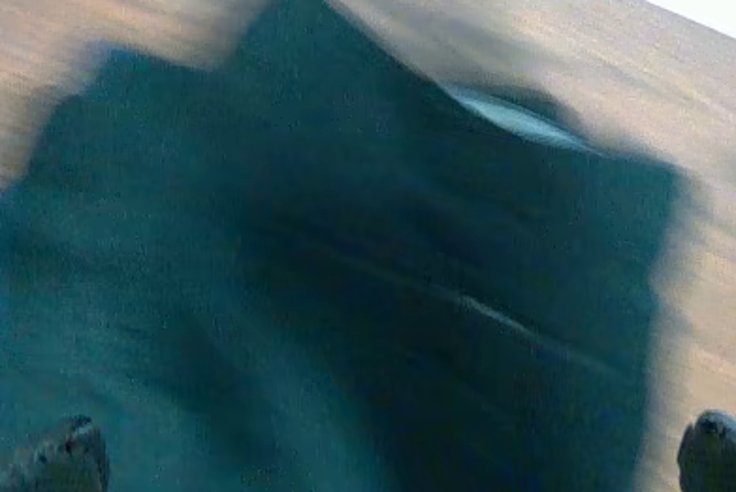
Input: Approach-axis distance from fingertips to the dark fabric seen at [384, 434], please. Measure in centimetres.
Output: Looks like 10.2 cm.
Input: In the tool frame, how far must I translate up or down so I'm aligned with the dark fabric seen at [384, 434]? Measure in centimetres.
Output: The gripper should go 9.7 cm down.
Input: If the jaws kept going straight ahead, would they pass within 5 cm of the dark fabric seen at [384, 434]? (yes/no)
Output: no
